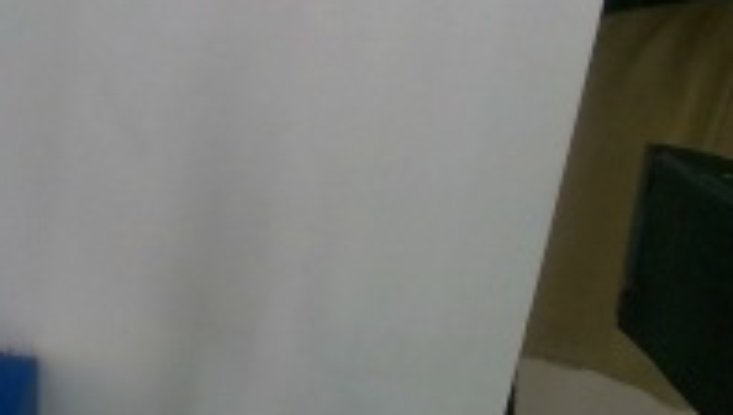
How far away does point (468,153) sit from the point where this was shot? 22.3 cm
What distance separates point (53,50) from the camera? 19.3 cm
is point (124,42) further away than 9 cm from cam yes
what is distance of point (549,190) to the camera 23.1 cm
